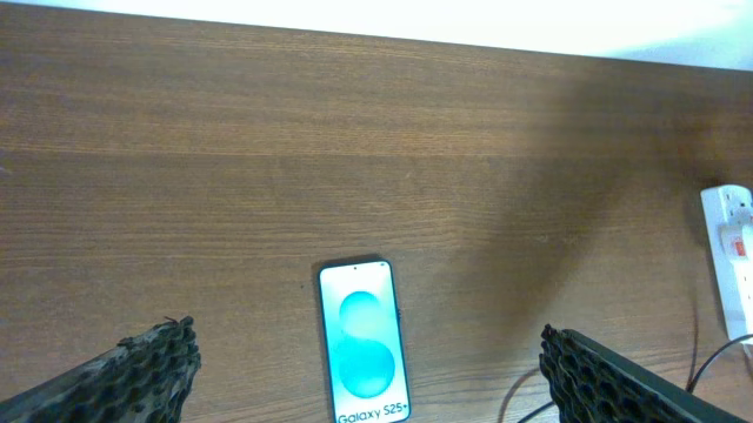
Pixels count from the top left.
Determine whether the phone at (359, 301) is positioned to the right of the gripper in the frame. True or false?
false

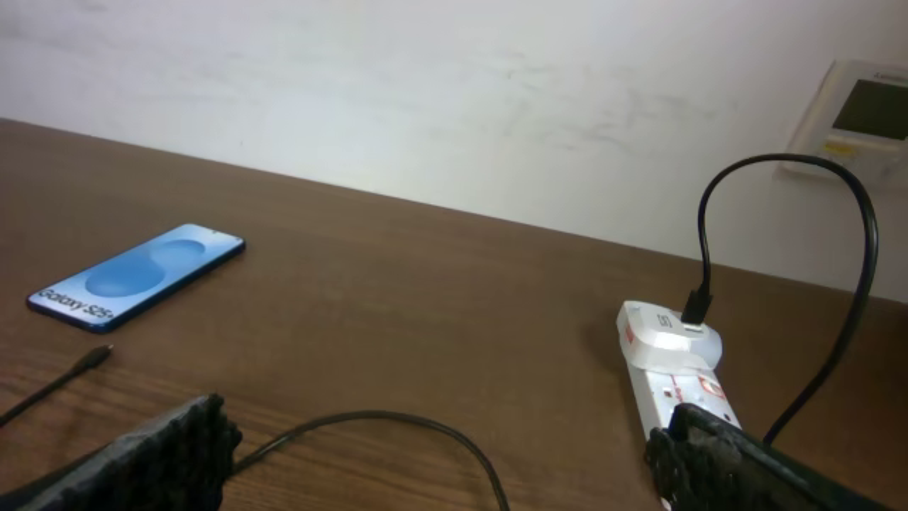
Determine whether the phone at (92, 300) is positioned to the right of the gripper in the frame. True or false?
false

